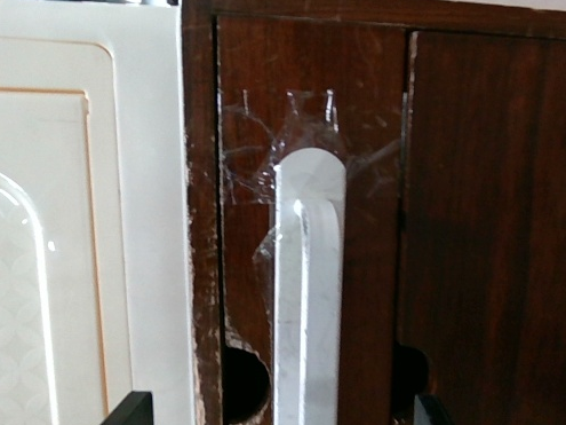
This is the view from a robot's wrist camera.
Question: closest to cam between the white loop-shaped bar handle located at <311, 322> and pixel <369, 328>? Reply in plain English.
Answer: In this photo, of the white loop-shaped bar handle located at <311, 322> and pixel <369, 328>, the one closer to the camera is the white loop-shaped bar handle located at <311, 322>.

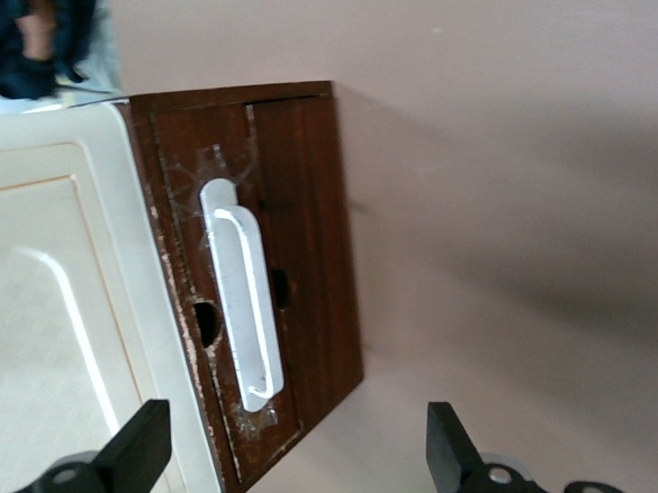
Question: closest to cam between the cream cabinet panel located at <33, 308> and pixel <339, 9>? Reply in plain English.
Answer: In this photo, of the cream cabinet panel located at <33, 308> and pixel <339, 9>, the one closer to the camera is the cream cabinet panel located at <33, 308>.

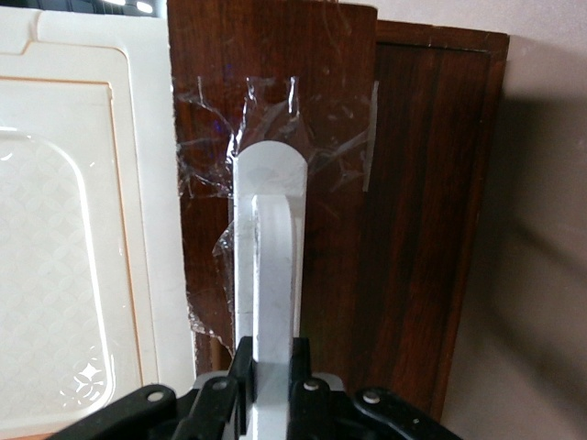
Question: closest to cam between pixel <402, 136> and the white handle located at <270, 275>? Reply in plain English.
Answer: In this photo, of pixel <402, 136> and the white handle located at <270, 275>, the one closer to the camera is the white handle located at <270, 275>.

